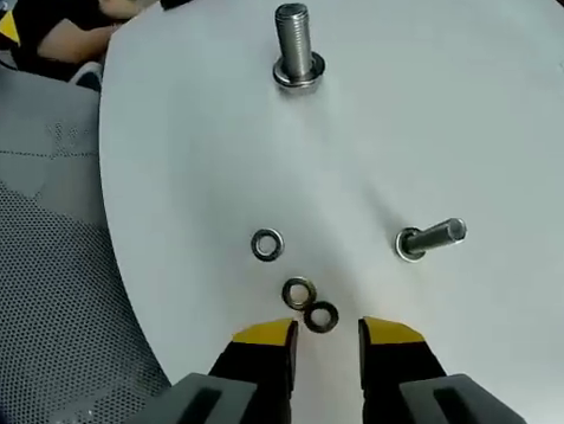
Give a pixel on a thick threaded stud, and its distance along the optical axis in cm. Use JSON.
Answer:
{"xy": [297, 45], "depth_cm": 12.6}

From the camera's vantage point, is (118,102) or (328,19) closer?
(328,19)

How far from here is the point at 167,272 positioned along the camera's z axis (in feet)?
0.52

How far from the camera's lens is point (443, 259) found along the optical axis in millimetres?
126

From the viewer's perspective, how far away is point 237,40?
19.9 centimetres

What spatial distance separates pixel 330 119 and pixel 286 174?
0.164 feet

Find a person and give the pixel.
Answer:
(53, 10)

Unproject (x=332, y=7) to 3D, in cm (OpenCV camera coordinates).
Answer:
(4.4, -21.4, 19.2)

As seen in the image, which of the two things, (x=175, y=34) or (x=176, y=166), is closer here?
(x=176, y=166)

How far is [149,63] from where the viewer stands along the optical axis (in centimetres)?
22.0

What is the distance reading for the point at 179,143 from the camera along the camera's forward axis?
180 millimetres

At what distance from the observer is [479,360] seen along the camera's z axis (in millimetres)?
104

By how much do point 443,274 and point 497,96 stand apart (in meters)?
0.17

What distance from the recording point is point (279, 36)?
122 millimetres

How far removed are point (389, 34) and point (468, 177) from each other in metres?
0.15

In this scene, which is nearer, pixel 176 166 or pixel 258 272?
pixel 258 272

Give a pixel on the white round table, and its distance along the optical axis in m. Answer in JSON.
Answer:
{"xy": [491, 81], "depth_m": 0.144}

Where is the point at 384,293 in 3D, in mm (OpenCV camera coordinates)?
(59, 48, 130)

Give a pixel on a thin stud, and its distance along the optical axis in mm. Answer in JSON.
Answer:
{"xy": [432, 239], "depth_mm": 89}

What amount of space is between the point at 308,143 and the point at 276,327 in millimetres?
114

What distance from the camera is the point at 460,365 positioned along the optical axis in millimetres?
108
